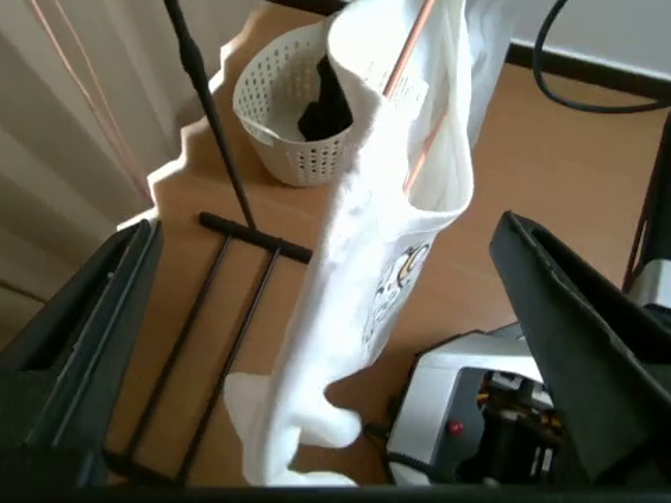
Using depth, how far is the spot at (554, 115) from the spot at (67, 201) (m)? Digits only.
1.55

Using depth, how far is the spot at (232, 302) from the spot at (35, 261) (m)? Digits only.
0.56

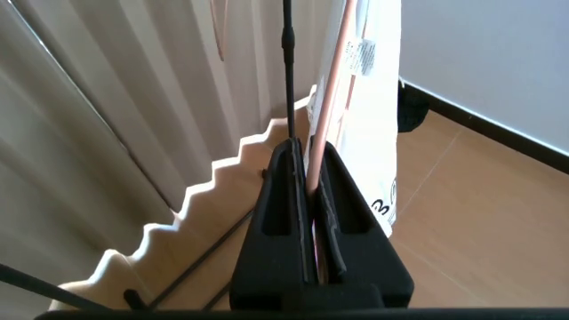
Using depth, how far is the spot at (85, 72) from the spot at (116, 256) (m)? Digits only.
0.85

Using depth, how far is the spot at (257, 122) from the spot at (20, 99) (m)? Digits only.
0.97

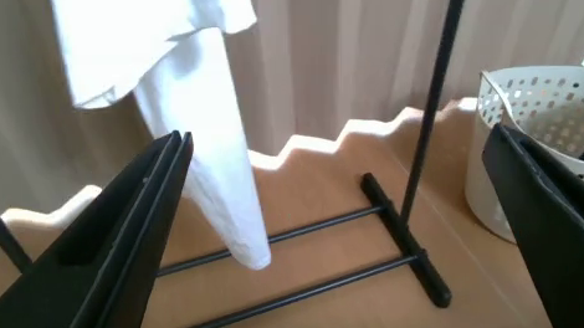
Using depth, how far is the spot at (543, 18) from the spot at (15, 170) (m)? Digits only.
1.60

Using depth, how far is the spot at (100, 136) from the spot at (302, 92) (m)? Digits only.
0.55

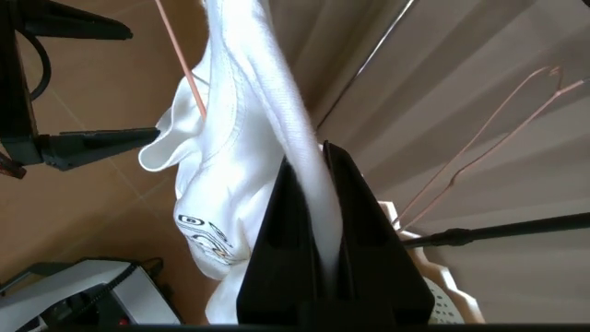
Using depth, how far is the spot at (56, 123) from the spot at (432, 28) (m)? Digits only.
1.43

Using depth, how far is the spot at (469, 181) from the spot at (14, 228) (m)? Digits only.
1.59

